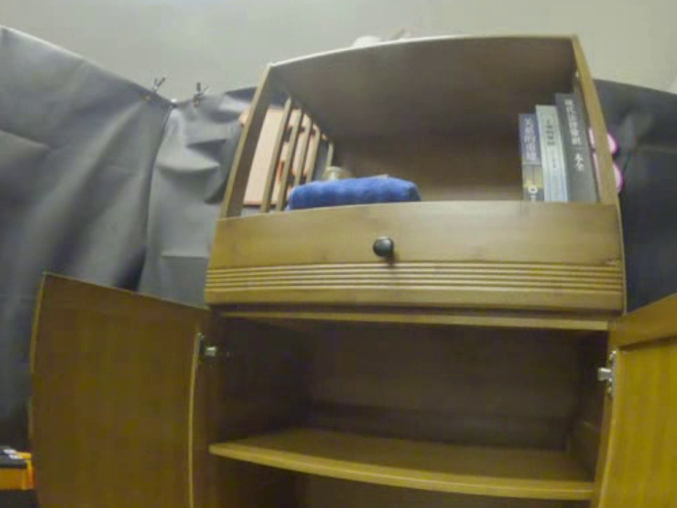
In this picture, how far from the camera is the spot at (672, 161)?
78.4 cm.

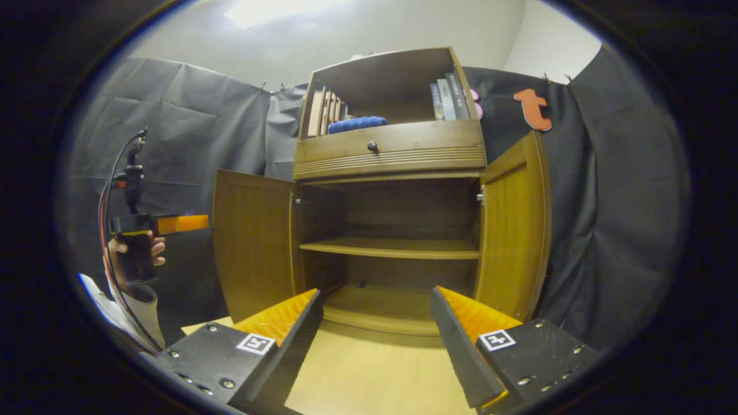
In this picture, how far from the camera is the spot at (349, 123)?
57.0 cm.

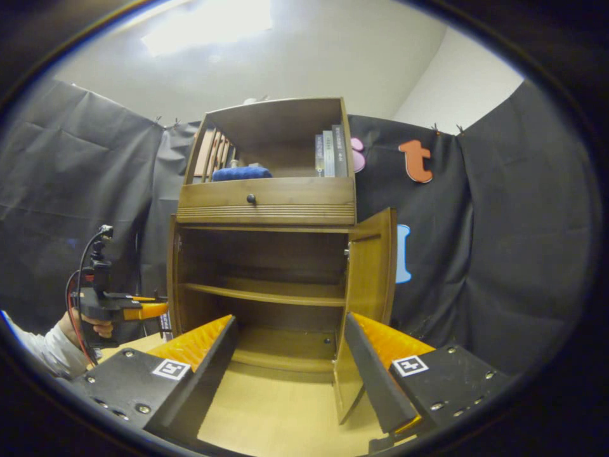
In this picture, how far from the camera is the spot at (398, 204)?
90.1 cm.

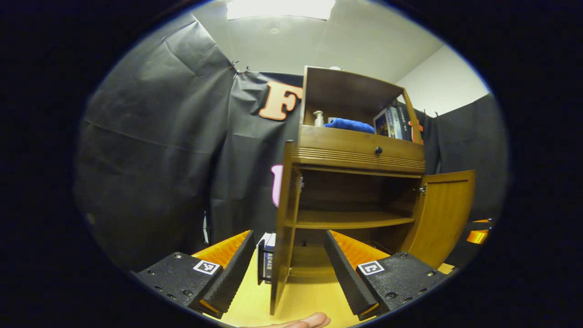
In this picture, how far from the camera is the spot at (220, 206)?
65.5 cm.

